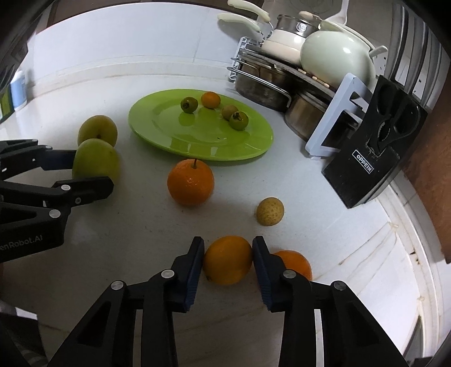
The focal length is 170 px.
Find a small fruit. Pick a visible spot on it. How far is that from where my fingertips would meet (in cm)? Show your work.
Where the fingertips would meet: pixel (229, 242), depth ~ 12.9 cm
Small fruit: pixel (270, 211), depth ~ 15.0 cm
Ahead = object depth - fingertip depth = 15.0 - 12.9 = 2.1 cm
Right of the fingertips ~ 3.6 cm
Down from the fingertips ~ -2.2 cm
Straight-line distance = sqrt(ahead**2 + right**2 + down**2) = sqrt(2.1**2 + 3.6**2 + (-2.2)**2) = 4.7 cm
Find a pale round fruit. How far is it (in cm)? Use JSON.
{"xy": [96, 158], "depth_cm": 10.8}
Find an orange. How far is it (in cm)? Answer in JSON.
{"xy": [227, 259], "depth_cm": 10.2}
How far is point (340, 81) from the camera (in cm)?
19.7
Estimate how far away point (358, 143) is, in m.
0.201
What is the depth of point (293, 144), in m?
0.301
